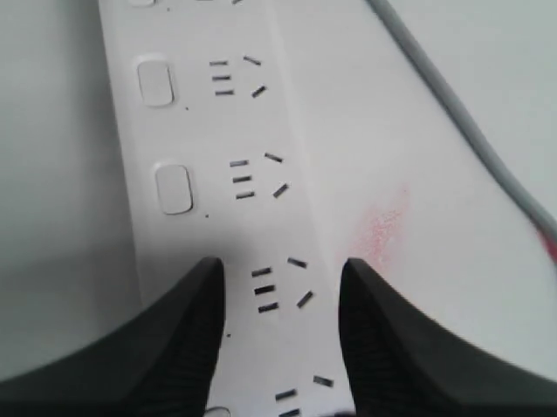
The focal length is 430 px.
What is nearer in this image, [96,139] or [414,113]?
[96,139]

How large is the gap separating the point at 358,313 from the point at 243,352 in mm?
64

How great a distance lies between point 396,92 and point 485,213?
79mm

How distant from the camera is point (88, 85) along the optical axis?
181 mm

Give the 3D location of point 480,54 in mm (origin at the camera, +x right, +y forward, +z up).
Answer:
(117, 248, 89)

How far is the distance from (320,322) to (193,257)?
53 mm

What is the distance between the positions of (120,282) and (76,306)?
0.02 metres

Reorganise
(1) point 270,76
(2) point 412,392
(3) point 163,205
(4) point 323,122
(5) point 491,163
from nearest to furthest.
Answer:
(2) point 412,392 → (3) point 163,205 → (1) point 270,76 → (4) point 323,122 → (5) point 491,163

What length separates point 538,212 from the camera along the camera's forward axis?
0.24 meters

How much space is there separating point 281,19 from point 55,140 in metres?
0.12

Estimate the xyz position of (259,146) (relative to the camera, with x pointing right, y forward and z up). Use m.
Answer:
(-0.007, 0.168, 0.025)

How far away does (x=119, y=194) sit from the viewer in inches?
6.97

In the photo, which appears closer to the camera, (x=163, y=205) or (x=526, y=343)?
(x=163, y=205)

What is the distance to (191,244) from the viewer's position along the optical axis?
0.502 feet

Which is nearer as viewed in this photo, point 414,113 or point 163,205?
point 163,205

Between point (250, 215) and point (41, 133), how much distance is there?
9.1 centimetres

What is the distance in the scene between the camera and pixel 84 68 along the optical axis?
18.2 cm

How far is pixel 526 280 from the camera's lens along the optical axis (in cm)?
22.8

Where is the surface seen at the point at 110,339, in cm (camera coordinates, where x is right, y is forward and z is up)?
(-2.9, 7.5, -2.2)

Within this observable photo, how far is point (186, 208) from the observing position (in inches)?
6.10

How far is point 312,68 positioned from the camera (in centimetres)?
21.5

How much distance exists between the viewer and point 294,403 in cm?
15.3

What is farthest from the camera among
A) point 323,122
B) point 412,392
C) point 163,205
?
point 323,122
